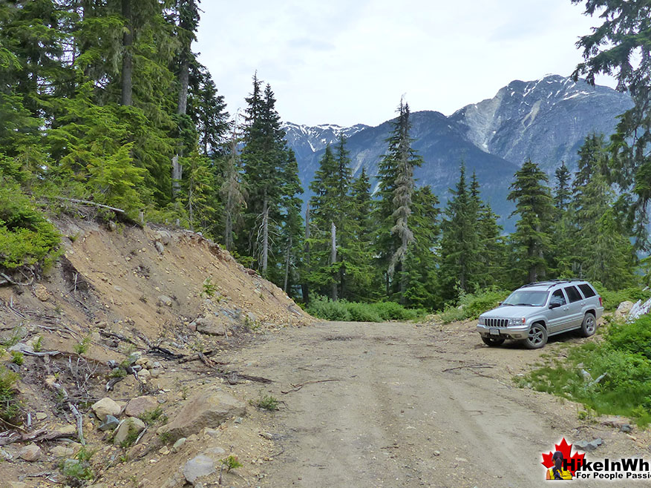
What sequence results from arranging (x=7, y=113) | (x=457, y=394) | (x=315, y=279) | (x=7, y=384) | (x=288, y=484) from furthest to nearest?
(x=315, y=279), (x=7, y=113), (x=457, y=394), (x=7, y=384), (x=288, y=484)

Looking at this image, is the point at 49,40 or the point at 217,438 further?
the point at 49,40

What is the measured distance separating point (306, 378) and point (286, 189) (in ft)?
83.5

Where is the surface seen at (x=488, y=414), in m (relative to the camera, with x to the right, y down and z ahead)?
(2.64, 2.77, 6.78)

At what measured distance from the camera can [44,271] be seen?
926 centimetres

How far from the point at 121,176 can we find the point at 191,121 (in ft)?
40.8

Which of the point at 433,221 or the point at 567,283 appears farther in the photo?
the point at 433,221

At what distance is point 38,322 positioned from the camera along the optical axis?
7885mm

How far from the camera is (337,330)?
17.2m

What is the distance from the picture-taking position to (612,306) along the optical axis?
59.5ft

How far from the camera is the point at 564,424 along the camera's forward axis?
6.48m

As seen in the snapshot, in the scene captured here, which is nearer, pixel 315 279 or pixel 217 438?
pixel 217 438

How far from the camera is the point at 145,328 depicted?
1058 cm

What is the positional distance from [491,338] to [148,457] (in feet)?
34.7

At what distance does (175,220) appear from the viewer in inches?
714

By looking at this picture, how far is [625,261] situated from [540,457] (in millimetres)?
40561

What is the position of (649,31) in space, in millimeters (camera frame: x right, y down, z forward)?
(12177, -8000, 15775)

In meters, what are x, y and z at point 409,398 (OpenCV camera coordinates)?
(1.49, 2.76, 7.40)

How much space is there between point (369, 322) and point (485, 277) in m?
13.4

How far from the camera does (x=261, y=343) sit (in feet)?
41.8

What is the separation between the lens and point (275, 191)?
3220 centimetres

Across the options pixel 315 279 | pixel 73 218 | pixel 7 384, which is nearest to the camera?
pixel 7 384

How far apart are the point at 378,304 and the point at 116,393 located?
24.7 meters
